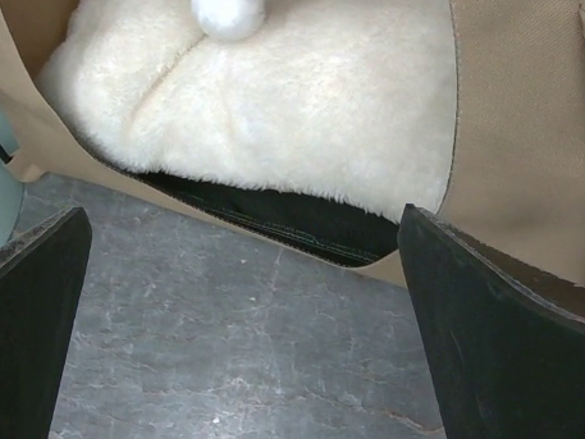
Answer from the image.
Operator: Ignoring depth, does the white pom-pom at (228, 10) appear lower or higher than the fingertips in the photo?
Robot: Higher
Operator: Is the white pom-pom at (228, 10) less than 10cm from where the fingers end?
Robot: No
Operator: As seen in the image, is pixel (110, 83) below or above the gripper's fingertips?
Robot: Above
